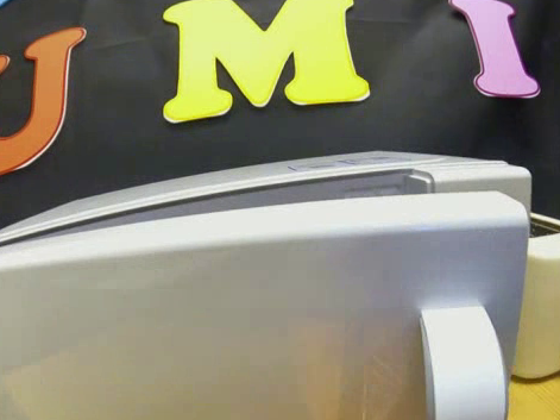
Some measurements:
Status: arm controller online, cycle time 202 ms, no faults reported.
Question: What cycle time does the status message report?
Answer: 202 ms

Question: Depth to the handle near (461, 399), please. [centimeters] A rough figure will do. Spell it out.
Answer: Eight centimetres.

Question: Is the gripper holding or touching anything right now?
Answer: No gripper is visible in the photo, and nothing is seen being held.

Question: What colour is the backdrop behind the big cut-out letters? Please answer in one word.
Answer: Black

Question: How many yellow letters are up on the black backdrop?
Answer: There is one yellow letter.

